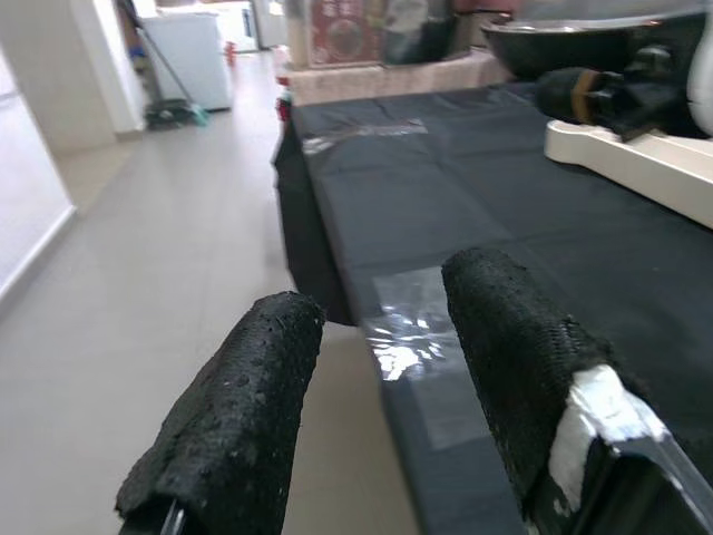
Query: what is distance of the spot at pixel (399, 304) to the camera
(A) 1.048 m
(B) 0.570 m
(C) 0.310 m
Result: C
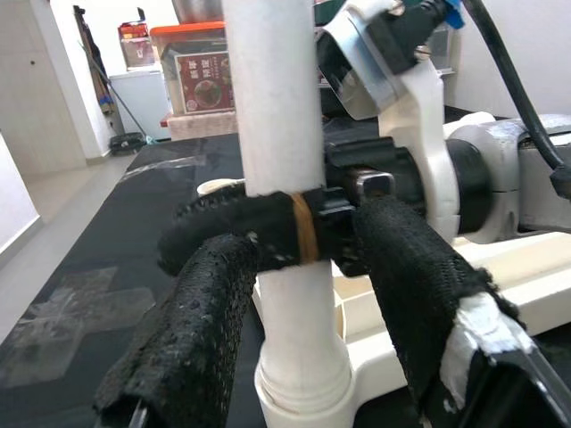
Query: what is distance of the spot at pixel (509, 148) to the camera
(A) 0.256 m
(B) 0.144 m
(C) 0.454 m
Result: B
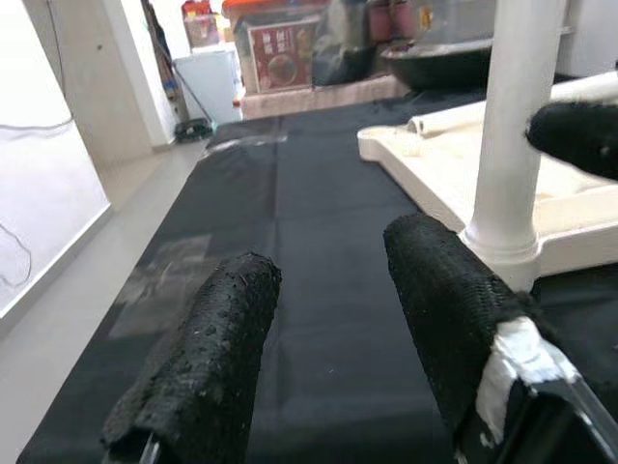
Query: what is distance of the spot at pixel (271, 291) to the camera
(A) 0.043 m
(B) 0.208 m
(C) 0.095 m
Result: C
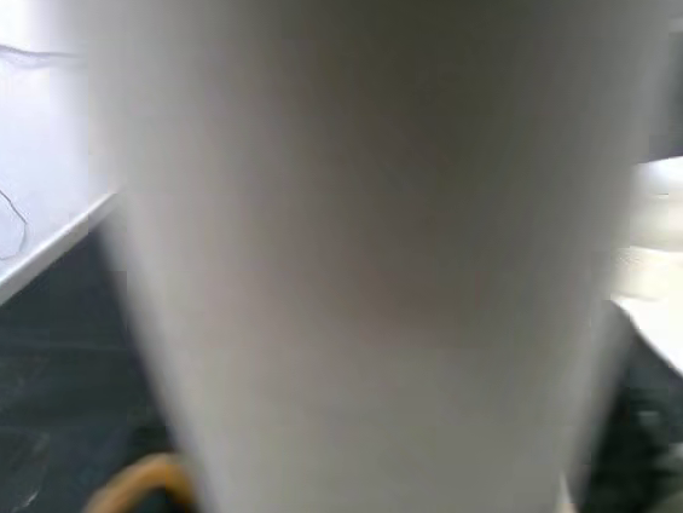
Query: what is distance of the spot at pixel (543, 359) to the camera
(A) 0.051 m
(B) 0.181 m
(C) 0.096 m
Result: A
